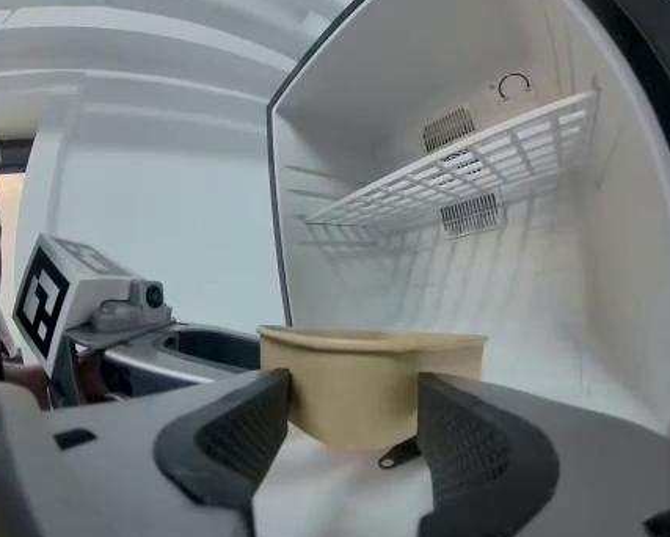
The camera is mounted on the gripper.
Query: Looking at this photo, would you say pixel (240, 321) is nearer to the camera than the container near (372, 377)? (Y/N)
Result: N
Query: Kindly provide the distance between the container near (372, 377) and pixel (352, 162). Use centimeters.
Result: Just about 41.3 centimeters.
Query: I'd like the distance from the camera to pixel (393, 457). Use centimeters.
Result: Roughly 16.4 centimeters from the viewpoint.
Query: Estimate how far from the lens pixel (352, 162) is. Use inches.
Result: 16.8 inches, roughly.
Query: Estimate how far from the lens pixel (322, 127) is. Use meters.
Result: Depth: 0.390 meters.
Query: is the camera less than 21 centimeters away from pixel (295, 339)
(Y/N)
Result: Y
